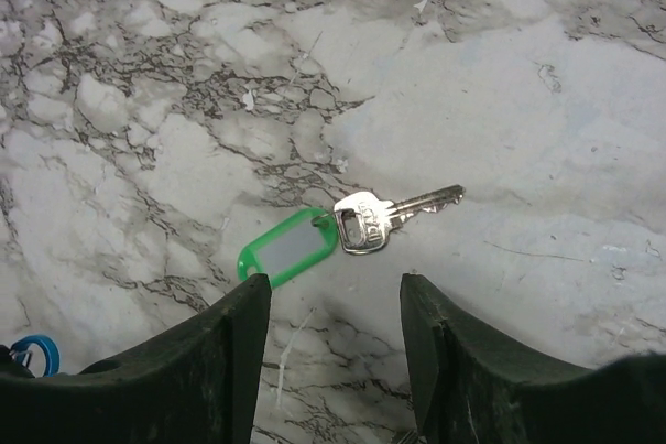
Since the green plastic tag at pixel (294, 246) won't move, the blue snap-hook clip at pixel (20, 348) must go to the right in the image to meet it.
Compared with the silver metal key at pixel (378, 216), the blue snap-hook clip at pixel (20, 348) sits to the left in the photo.
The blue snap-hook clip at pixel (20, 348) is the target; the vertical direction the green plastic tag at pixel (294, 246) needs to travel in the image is down.
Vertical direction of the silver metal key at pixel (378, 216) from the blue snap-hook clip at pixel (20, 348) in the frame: up
